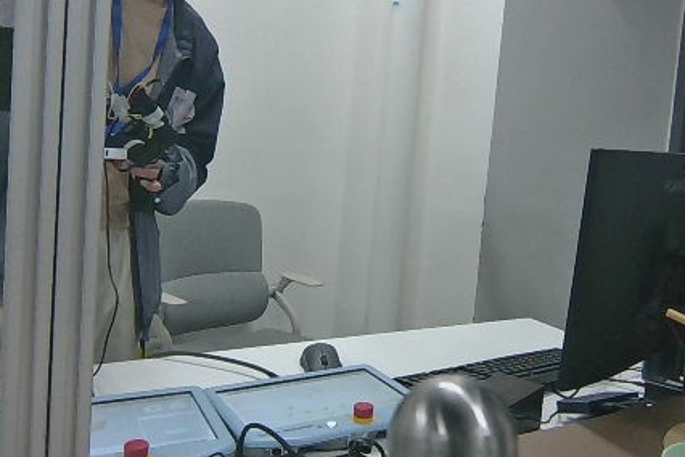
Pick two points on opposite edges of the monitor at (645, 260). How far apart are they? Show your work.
True size ~ 31.5 cm
Edges: (639, 361), (653, 152)
Apparent size = sqrt((653 - 639)**2 + (361 - 152)**2) = 209 px
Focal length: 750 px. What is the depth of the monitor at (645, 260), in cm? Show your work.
Depth = focal length * true size / apparent size = 750 * 31.5 / 209 = 113.0 cm
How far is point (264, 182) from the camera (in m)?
2.776
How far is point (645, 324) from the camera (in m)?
1.118
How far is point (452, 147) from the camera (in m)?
2.587
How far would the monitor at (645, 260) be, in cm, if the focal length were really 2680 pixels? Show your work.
Depth = focal length * true size / apparent size = 2680 * 31.5 / 209 = 403.9 cm
